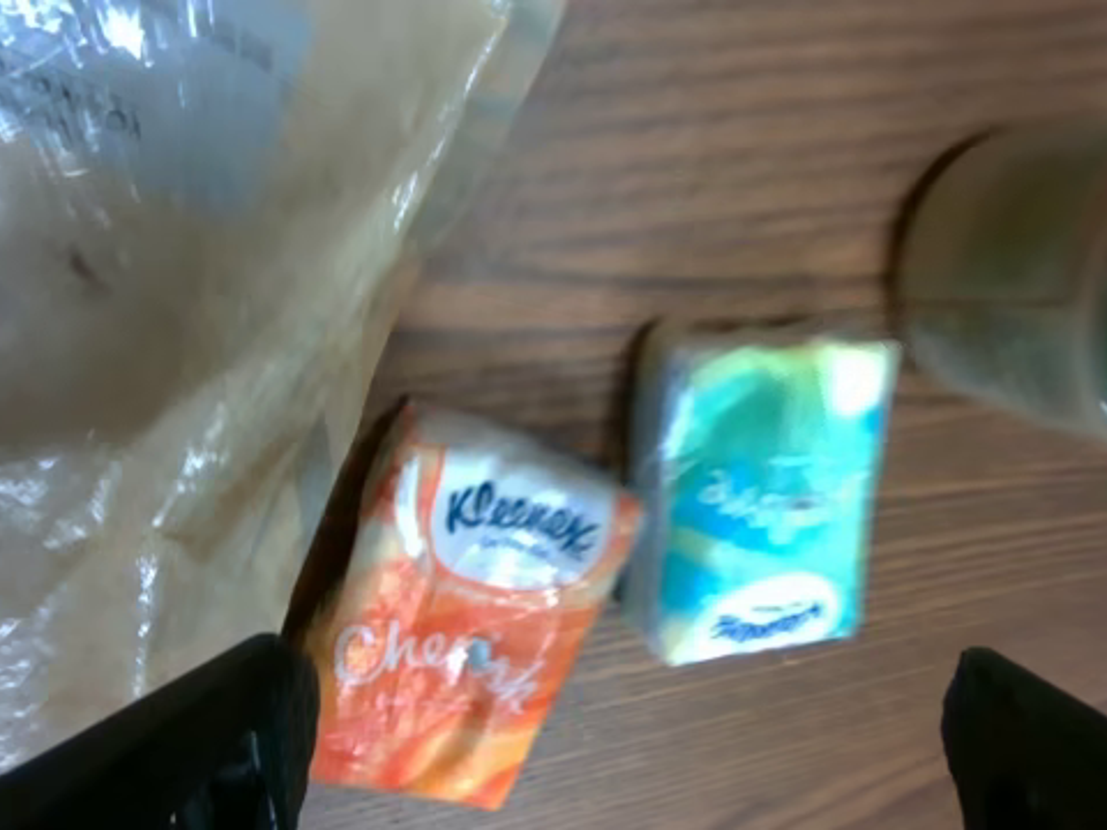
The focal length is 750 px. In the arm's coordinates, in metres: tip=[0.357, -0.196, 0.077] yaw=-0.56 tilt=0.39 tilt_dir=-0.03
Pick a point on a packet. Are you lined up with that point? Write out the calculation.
Packet: at (499, 529)
Where the gripper would land: (528, 530)
Error right in the picture ≈ -0.006 m
Error up in the picture ≈ 0.001 m
Picture right, in the arm's axes = (cos(yaw), sin(yaw)) = (cos(-0.56), sin(-0.56)) = (0.847, -0.531)
Picture up, in the arm's axes = (-sin(yaw), cos(yaw)) = (0.531, 0.847)
Move = error right * picture right + error up * picture up = -0.006 * (0.847, -0.531) + 0.001 * (0.531, 0.847) = (-0.005, 0.004) m
Target = tip + move = (0.357, -0.196) + (-0.005, 0.004) = (0.352, -0.192) m
Distance to move = sqrt((-0.005)^2 + 0.004^2) = 0.006 m
Lined up (within 0.02 m)? 0.006 < 0.02, so yes
